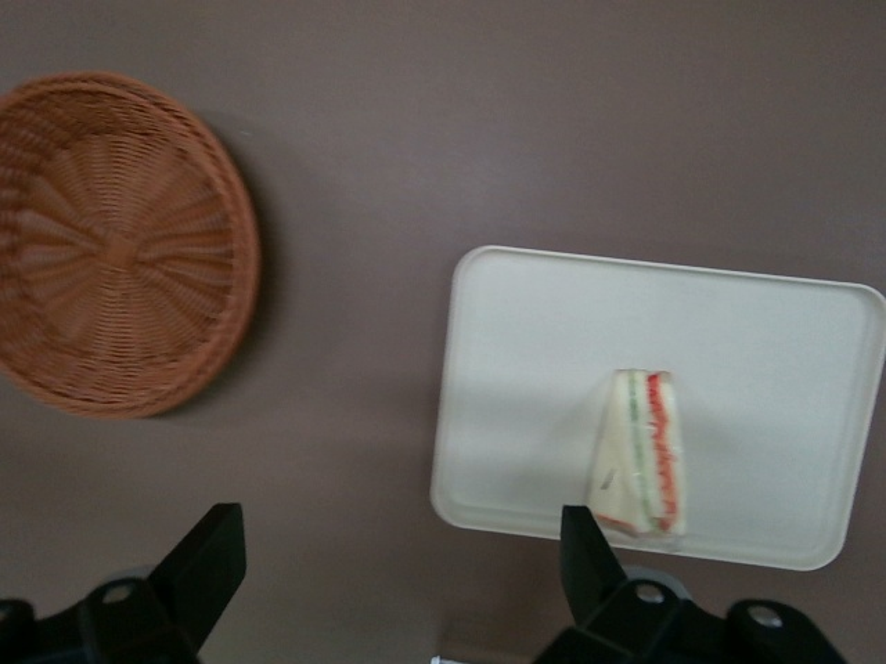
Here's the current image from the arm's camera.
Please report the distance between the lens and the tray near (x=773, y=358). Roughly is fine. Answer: It's 48 cm away.
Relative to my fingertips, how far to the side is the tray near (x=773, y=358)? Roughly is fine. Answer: Probably 30 cm to the right.
